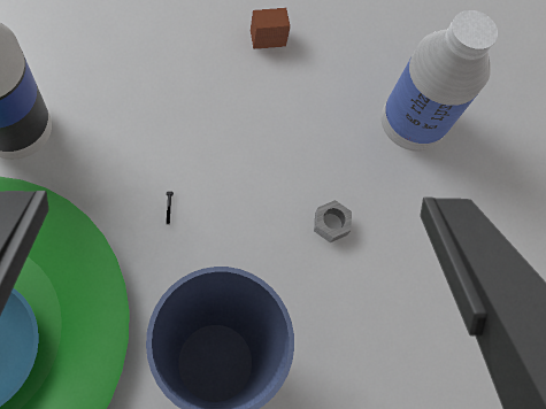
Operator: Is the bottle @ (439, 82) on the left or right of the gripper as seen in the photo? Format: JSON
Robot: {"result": "right"}
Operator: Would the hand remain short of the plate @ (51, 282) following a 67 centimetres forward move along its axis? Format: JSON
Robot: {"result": false}
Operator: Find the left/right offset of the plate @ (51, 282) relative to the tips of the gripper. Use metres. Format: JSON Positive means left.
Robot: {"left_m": 0.134}
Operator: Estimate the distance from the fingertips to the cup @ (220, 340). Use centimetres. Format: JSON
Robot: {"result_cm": 37.0}
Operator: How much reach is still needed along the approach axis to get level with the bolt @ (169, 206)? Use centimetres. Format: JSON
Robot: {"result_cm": 32.1}
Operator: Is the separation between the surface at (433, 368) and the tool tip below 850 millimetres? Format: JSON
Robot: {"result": true}
